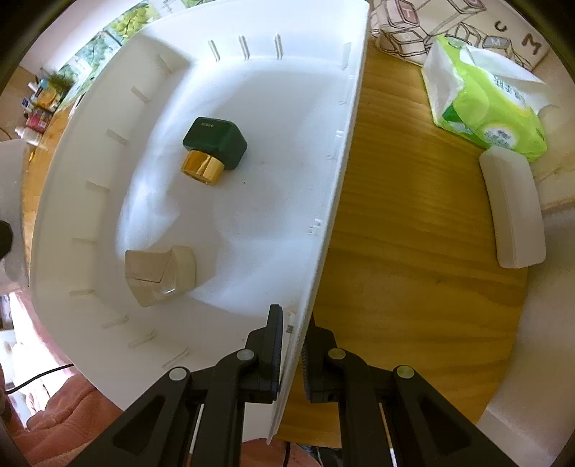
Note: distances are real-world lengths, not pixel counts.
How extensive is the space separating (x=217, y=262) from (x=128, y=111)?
0.181 meters

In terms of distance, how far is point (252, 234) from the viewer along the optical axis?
136mm

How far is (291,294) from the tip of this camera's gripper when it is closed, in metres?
0.012

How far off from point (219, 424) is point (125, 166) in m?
0.207

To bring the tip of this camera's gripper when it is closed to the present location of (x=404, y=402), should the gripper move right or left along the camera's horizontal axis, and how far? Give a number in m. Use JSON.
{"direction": "right", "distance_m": 0.033}

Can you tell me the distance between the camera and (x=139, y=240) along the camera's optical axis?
140 millimetres

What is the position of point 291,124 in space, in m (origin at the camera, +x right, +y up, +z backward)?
(0.001, 0.091, -0.140)

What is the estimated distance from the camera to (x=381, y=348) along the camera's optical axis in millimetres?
137

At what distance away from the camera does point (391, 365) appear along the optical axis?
13.4 cm

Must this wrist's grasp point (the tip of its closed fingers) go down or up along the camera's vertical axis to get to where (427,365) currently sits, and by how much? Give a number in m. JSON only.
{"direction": "down", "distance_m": 0.052}

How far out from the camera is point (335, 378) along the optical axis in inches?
2.62

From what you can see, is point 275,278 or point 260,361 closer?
point 260,361

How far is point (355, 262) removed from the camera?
5.67 inches

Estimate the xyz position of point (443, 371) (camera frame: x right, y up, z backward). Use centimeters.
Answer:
(12.5, -9.8, -13.0)

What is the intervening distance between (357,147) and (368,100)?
57mm

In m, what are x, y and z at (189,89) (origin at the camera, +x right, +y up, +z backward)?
(-0.095, 0.152, -0.149)

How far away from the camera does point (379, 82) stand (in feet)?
0.508

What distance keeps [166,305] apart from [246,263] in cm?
6.9

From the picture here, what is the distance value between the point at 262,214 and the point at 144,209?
3.86 inches

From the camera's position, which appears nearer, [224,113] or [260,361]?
[260,361]

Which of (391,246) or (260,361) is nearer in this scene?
(260,361)

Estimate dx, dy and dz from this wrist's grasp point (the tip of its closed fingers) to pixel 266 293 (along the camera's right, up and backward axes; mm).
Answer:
(-16, 11, -3)

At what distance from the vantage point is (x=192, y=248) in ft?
0.460

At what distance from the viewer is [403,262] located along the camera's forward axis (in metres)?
0.141

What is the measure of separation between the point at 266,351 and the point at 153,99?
0.241 metres
